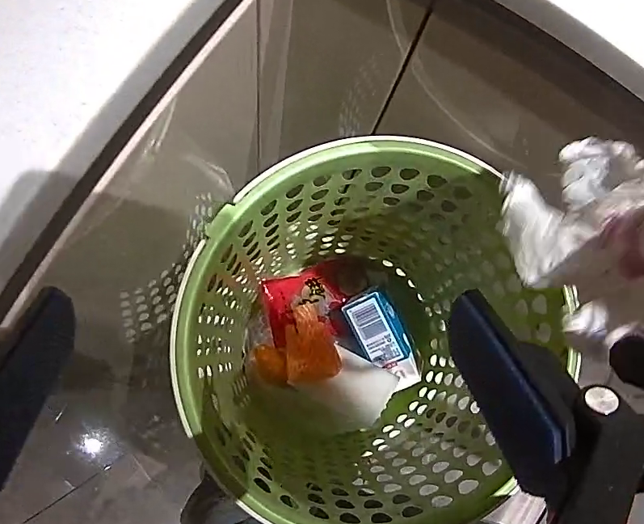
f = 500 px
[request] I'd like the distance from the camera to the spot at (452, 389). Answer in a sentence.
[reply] The depth is 18 inches.
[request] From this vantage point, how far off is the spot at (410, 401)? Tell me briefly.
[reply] About 20 inches.
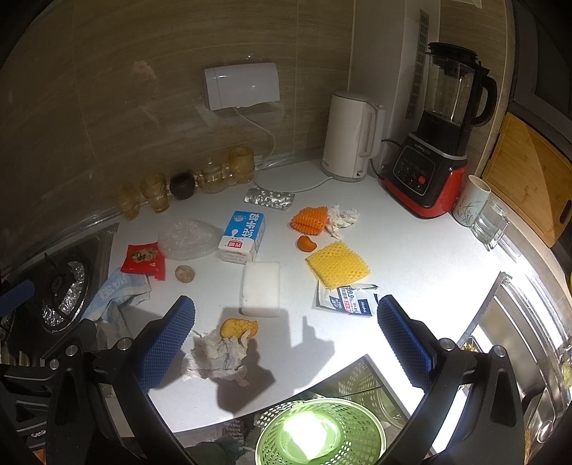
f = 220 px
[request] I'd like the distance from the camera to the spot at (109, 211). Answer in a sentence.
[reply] The depth is 20 inches.
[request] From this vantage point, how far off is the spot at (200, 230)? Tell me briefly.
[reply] About 17 inches.
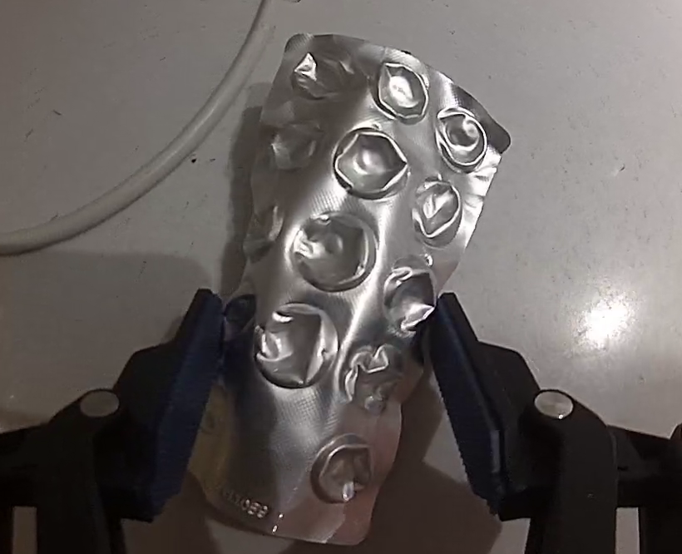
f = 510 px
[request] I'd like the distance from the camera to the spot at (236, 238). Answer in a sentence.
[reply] The depth is 6 inches.
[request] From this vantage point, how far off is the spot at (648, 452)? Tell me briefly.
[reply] About 3 inches.
